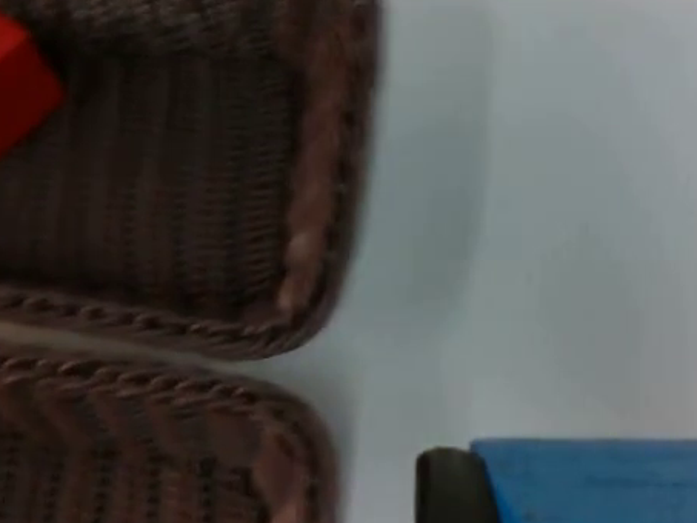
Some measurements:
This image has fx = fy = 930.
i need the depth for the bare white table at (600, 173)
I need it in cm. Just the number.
43.1

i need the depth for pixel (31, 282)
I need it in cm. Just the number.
42.5

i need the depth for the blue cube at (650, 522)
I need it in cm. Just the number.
9.4

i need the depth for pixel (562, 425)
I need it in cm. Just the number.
39.8

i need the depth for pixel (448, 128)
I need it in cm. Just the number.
44.7

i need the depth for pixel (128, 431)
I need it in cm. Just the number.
38.5

